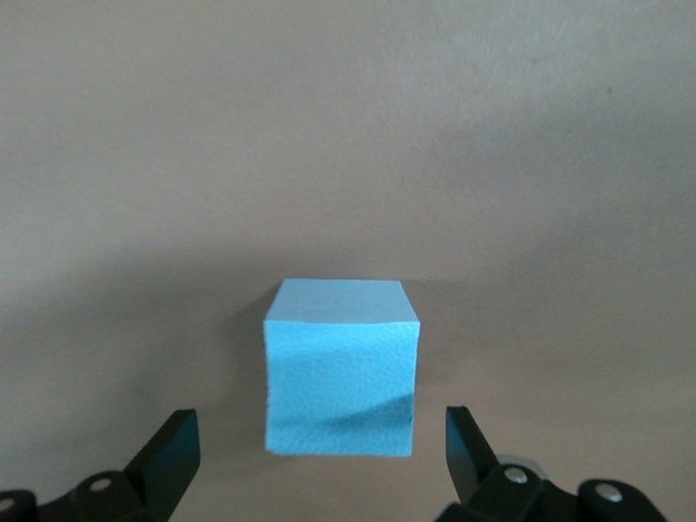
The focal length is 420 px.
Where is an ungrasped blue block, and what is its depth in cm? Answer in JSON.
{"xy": [339, 367], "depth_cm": 14.9}
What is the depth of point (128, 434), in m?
0.225
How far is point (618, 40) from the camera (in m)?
0.193
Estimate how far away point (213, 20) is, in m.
0.187
